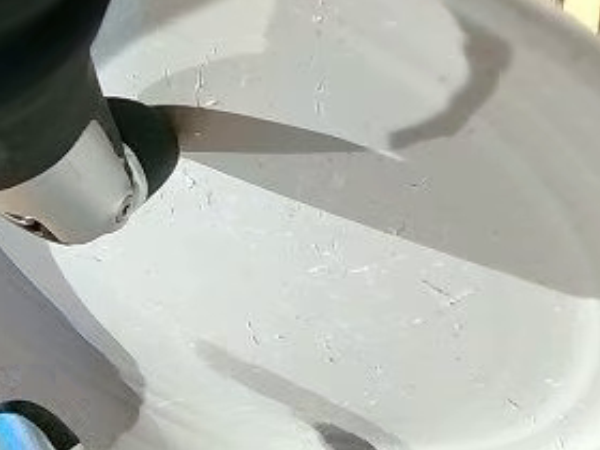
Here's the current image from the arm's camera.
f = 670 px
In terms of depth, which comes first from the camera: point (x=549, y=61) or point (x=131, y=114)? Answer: point (x=549, y=61)
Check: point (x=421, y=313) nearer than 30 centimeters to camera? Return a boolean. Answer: true
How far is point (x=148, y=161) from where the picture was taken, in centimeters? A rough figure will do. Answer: 12 centimeters
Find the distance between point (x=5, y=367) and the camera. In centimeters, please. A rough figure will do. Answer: 19 centimeters
